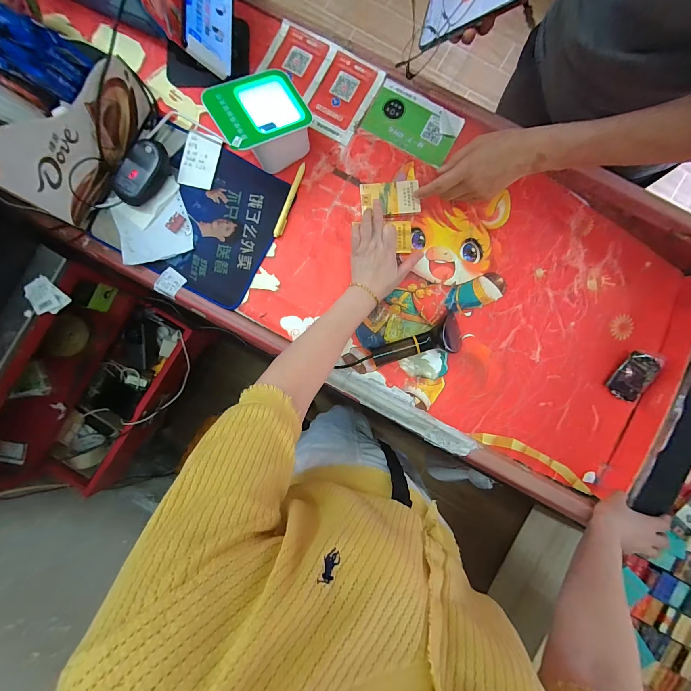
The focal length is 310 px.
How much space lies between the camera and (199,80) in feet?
1.858

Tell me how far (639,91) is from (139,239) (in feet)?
2.550

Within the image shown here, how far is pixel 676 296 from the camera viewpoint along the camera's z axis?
62.9 cm

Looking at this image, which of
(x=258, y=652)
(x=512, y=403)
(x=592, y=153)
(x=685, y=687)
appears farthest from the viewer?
(x=685, y=687)

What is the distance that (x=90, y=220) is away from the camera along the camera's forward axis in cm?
54.1

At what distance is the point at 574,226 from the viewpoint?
58.9 centimetres

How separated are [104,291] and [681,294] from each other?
1233 millimetres

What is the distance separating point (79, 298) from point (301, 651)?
0.815 meters

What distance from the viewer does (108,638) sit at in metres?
0.161

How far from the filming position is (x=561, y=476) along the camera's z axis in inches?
23.61

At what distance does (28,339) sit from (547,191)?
100.3 cm

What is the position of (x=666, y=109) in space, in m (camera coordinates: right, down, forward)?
(0.361, -0.266, 0.351)

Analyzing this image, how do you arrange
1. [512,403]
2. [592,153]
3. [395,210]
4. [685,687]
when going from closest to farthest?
[592,153]
[395,210]
[512,403]
[685,687]

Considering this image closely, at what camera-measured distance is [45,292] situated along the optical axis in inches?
22.03

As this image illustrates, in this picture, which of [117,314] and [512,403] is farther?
[117,314]

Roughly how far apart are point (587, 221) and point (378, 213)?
41.4 cm

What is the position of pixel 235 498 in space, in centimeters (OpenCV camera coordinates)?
(-8.6, 11.9, 24.4)

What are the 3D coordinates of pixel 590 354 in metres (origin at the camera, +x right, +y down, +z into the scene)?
(0.485, 0.019, 0.617)

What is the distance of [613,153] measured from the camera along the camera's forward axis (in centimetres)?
40.4

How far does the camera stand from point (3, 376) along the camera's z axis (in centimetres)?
56.4

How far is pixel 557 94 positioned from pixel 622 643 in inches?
31.23

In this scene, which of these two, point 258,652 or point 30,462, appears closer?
point 258,652

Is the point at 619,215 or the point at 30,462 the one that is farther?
the point at 30,462
